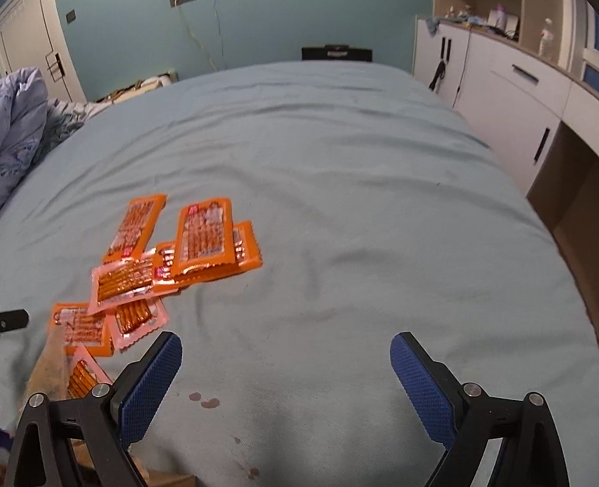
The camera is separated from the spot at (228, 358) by 23.3 cm.
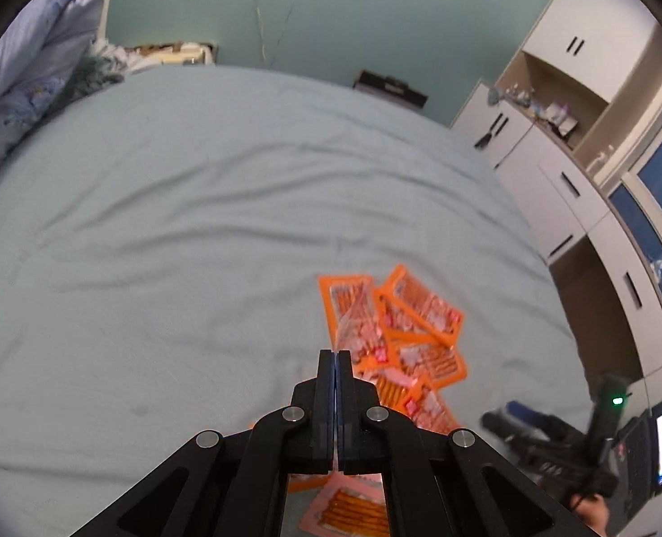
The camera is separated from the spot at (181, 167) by 32.6 cm.
